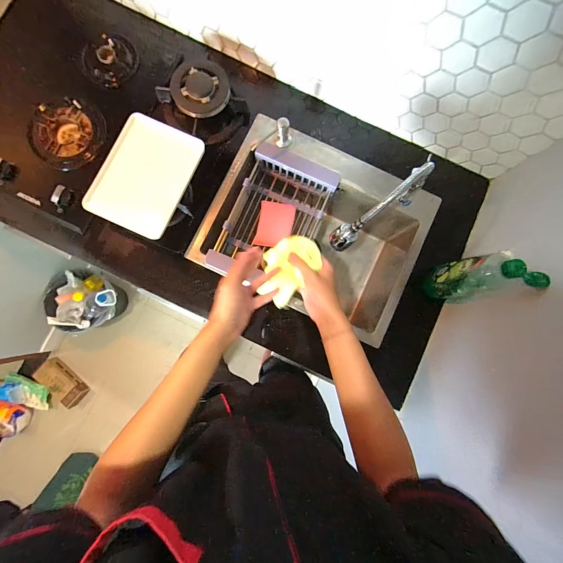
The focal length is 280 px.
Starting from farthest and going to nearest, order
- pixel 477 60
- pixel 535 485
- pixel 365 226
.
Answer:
pixel 365 226 → pixel 477 60 → pixel 535 485

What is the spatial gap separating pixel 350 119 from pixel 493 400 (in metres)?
0.656

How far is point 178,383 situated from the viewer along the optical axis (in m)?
0.382

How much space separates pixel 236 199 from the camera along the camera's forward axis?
64.7cm

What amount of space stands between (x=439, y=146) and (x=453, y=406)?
56.0 cm

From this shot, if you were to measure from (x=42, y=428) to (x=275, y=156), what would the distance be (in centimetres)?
156.8

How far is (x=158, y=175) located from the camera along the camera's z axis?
1.855 feet

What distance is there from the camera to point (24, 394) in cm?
120.3

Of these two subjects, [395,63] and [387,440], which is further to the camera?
[395,63]

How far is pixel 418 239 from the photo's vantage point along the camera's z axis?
0.650 metres

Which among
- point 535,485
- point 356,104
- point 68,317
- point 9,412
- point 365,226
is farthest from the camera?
point 9,412

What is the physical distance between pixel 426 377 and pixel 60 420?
1586 millimetres

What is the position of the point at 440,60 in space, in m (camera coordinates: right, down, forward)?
(0.277, -0.385, 0.482)

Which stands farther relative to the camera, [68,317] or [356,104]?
[68,317]

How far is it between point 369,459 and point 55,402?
4.797ft

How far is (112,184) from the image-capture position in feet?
1.829

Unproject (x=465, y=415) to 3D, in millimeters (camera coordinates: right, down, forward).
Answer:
(298, 216, 448)

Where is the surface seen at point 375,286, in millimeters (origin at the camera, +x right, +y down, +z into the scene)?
(278, 15, 819)

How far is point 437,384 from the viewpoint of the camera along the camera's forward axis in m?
0.538

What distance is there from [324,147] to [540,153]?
1.400 ft

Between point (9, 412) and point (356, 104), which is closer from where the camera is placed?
point (356, 104)

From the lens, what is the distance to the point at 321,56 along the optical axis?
0.589 m

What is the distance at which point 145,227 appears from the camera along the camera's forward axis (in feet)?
1.842
